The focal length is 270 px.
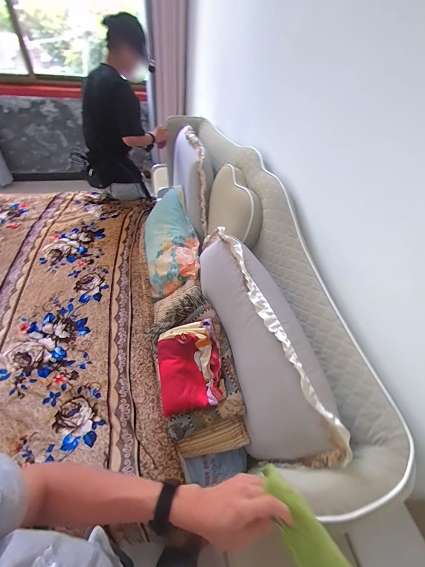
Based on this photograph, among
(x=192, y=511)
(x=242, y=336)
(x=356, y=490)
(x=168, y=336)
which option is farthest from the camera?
(x=168, y=336)

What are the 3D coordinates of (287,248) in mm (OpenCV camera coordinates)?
(256, -121, 906)

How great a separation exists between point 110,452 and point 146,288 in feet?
2.224

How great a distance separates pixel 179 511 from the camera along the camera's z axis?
36.3cm

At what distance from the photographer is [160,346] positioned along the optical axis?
99.3 cm

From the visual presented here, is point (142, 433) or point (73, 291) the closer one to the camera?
point (142, 433)

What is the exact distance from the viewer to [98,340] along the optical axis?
3.664ft

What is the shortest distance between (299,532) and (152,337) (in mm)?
808

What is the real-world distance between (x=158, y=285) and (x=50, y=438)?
0.706 m

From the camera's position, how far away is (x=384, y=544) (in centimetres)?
69.4

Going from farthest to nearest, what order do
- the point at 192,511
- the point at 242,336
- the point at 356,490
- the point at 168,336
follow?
the point at 168,336 → the point at 242,336 → the point at 356,490 → the point at 192,511

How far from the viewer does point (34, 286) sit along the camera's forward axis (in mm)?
1232

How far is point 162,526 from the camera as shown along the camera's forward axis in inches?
14.47

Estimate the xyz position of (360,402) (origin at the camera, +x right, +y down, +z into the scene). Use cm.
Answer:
(35.4, 28.5, 63.6)

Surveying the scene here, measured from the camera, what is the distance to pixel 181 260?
4.014 ft

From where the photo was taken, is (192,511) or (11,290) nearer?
(192,511)

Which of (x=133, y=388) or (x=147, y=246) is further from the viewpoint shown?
(x=147, y=246)

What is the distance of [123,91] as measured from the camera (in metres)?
1.541

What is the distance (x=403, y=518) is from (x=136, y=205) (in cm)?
189.0

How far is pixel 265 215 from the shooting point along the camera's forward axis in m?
1.003

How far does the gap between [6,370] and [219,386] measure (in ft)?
2.597

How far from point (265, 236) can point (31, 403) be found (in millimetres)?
1021

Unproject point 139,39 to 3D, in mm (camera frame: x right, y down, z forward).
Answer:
(-414, -1386, 1503)
